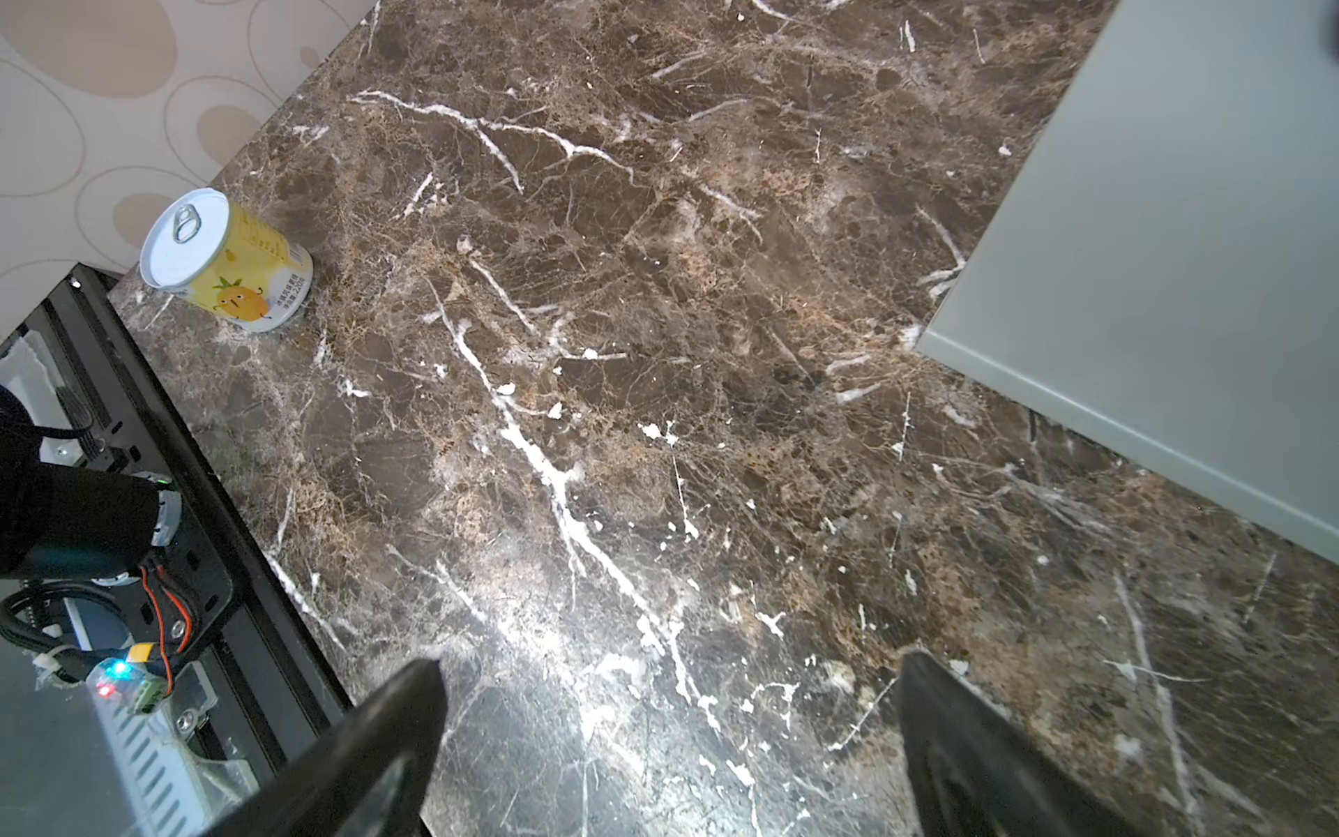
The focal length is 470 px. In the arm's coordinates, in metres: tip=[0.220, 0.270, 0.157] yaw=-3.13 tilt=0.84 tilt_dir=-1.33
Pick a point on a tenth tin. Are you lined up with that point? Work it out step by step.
Tenth tin: pixel (225, 260)
Going straight down, the gripper lands at: (736, 628)
Gap right in the picture ≈ -0.327 m
Gap up in the picture ≈ 0.213 m
Picture right, in the arm's axes = (cos(yaw), sin(yaw)) = (cos(-3.13), sin(-3.13)) = (-1.000, -0.012)
Picture up, in the arm's axes = (-sin(yaw), cos(yaw)) = (0.012, -1.000)
Move = gap right × picture right + gap up × picture up = -0.327 × (-1.000, -0.012) + 0.213 × (0.012, -1.000) = (0.330, -0.209) m
Goal = tip + move = (0.220, 0.270) + (0.330, -0.209) = (0.550, 0.061) m
Distance to move = √(0.330² + (-0.209)²) = 0.391 m
Lined up (within 0.02 m)? 0.391 ≥ 0.02, so no
